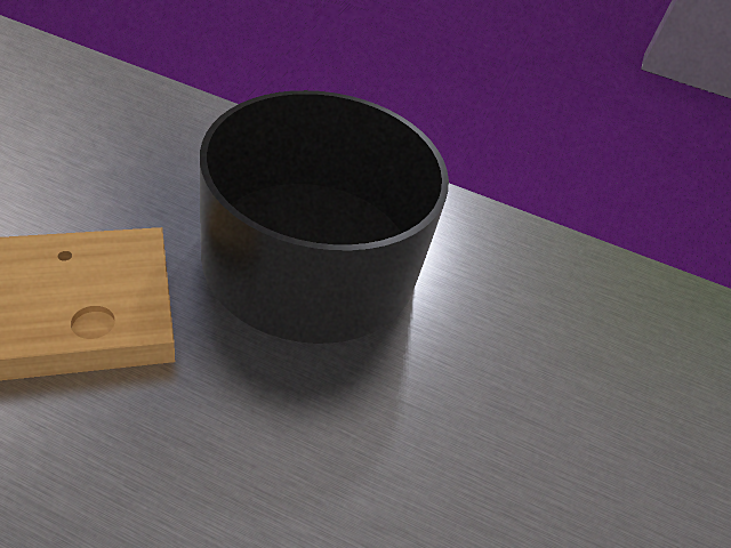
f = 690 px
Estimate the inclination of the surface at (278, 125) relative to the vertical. around 0 deg
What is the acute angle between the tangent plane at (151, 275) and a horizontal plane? around 0 deg
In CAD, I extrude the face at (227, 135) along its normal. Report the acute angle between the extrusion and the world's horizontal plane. around 0 deg
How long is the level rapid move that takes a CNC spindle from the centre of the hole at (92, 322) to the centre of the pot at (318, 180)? around 5 in
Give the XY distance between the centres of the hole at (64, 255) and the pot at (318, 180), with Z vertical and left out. around 5 in
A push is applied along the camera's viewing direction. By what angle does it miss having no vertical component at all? around 46 deg
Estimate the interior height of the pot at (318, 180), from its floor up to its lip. around 2 in
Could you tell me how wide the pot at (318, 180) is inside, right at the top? around 4 in
